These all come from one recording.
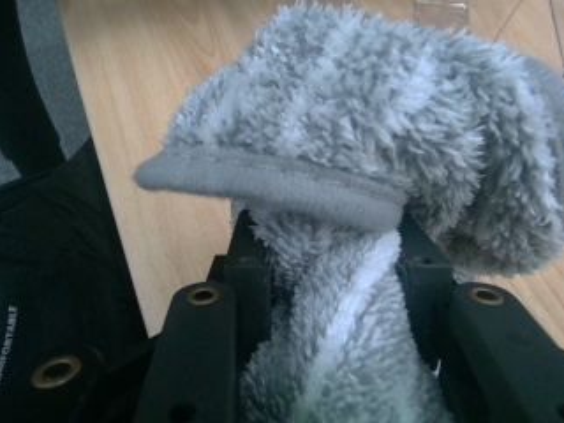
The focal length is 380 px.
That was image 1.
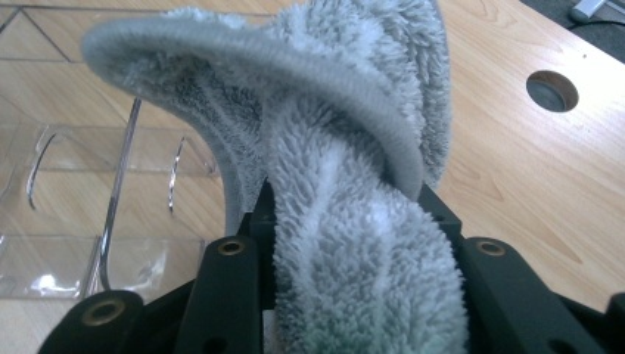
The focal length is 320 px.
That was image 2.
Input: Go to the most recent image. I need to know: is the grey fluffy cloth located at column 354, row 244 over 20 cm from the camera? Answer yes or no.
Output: no
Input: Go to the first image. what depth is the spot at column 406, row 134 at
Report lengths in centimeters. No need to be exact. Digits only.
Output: 8
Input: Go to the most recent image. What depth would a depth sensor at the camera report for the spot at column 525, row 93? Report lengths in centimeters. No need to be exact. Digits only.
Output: 31
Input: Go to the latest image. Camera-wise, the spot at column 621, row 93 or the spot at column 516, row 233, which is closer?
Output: spot at column 516, row 233
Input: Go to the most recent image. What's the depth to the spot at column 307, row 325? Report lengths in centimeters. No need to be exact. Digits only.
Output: 7
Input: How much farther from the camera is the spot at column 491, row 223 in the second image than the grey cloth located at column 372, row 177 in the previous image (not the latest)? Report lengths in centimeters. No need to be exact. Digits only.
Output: 18
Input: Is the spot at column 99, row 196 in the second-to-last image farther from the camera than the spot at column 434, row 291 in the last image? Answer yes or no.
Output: yes
